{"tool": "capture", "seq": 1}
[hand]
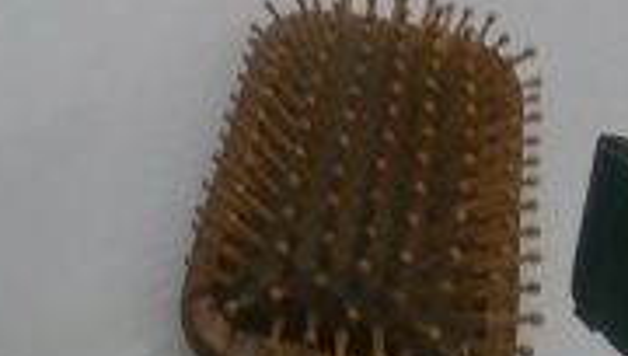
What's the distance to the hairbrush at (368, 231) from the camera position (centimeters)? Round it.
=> 19cm
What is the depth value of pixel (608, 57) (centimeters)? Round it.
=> 28cm
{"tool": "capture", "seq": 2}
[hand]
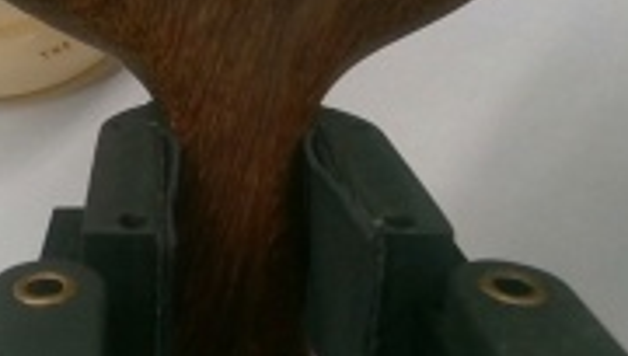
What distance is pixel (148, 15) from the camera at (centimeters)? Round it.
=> 8cm
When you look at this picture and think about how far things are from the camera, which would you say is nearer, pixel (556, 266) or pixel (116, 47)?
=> Pixel (116, 47)
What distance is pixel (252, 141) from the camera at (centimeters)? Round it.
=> 9cm
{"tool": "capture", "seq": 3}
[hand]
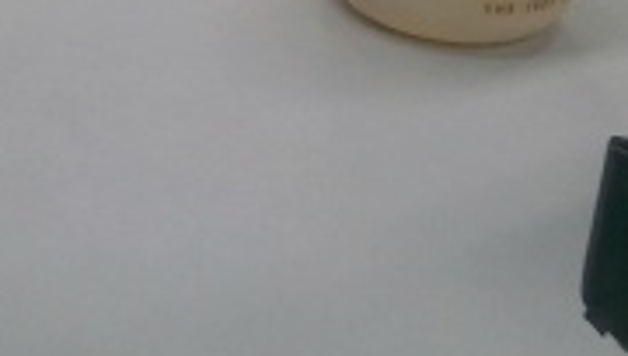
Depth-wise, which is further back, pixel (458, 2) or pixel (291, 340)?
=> Pixel (458, 2)
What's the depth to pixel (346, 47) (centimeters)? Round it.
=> 31cm
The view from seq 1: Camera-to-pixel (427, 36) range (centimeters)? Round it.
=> 24cm
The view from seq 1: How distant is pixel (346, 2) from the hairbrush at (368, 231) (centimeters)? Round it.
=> 9cm
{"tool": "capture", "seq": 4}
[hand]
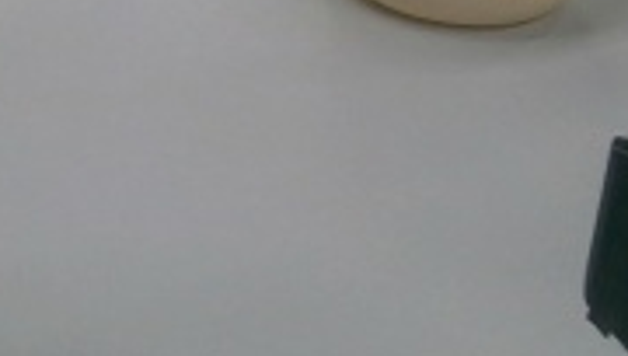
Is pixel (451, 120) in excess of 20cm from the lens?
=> Yes
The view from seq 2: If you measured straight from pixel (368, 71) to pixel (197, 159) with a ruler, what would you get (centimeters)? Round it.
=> 20cm
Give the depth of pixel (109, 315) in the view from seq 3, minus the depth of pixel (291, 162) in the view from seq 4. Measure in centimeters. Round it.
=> -5cm
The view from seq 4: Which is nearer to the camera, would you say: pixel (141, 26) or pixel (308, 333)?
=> Pixel (308, 333)
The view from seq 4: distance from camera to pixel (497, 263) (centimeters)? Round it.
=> 21cm
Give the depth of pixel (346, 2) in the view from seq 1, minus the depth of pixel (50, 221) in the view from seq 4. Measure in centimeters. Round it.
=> 5cm
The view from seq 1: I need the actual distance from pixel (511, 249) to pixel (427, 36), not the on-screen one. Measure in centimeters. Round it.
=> 7cm
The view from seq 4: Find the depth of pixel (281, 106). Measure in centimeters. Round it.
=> 26cm
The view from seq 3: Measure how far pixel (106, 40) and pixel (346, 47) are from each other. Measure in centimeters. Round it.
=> 10cm
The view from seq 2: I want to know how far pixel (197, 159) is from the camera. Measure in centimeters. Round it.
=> 9cm
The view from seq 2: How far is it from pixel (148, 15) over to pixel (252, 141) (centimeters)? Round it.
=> 2cm
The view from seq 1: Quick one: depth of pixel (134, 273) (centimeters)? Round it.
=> 21cm
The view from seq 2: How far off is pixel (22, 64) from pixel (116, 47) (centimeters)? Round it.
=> 20cm
